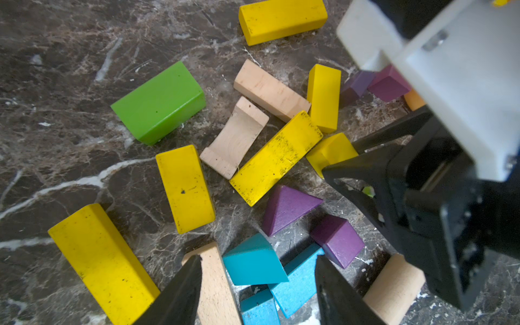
Q: Suppose the plain wooden bar at pixel x=217, y=283 gets carried past the short yellow bar at pixel x=324, y=97 to its far side. Would it go right or left across the image?
A) right B) left
A: A
Q: Setting something down next to the scuffed long bar at pixel x=276, y=158 but not between the scuffed long bar at pixel x=276, y=158 and the yellow building blocks, which side of the scuffed long bar at pixel x=276, y=158 should it go, left or right?
A) right B) left
A: A
Q: If paper is unrolled rightward across the image from beyond both, which of the purple triangle or the thick yellow bar at pixel x=103, y=261 vanishes under it second?
A) the thick yellow bar B) the purple triangle
A: B
Q: If the purple triangle tows the yellow building blocks behind it, which way is the pair heading in the image, left or right?
A) left B) right
A: B
Q: If you walked around to the far side and faced the camera, would the scuffed long bar at pixel x=276, y=158 be on your left or right relative to the thick yellow bar at pixel x=103, y=261?
A) left B) right
A: A
Q: Scanning the photo bottom row first and moving up, which gets encountered earlier, the purple triangle or the pale wooden block at pixel x=270, y=90?
A) the purple triangle B) the pale wooden block
A: A
